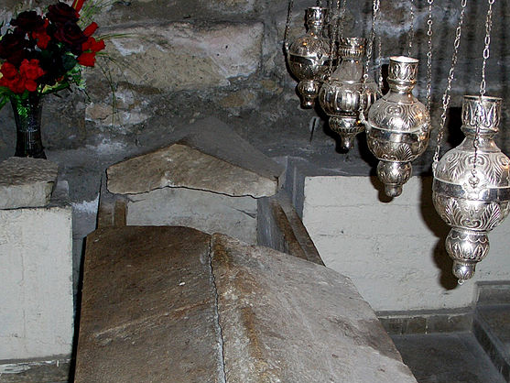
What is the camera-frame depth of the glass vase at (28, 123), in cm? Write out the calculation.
Edges: (30, 95), (35, 158)
Actual size across the line of sight ~ 31.7 cm
Size in pixels = sqrt((35 - 30)**2 + (158 - 95)**2) = 63 px
Focal length ~ 710 px
Depth = focal length * actual size / size in pixels = 710 * 31.7 / 63 = 357.3 cm
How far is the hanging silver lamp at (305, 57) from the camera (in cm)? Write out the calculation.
Edges: (305, 11), (313, 107)
Actual size across the line of sight ~ 37.2 cm
Size in pixels = sqrt((313 - 305)**2 + (107 - 11)**2) = 96 px
Depth = focal length * actual size / size in pixels = 710 * 37.2 / 96 = 275.1 cm
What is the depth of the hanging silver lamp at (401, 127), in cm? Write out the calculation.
Edges: (396, 55), (396, 196)
Actual size across the line of sight ~ 37.4 cm
Size in pixels = 196 - 55 = 141 px
Depth = focal length * actual size / size in pixels = 710 * 37.4 / 141 = 188.3 cm
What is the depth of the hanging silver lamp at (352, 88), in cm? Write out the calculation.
Edges: (361, 38), (344, 152)
Actual size across the line of sight ~ 36.9 cm
Size in pixels = sqrt((361 - 344)**2 + (152 - 38)**2) = 115 px
Depth = focal length * actual size / size in pixels = 710 * 36.9 / 115 = 227.8 cm
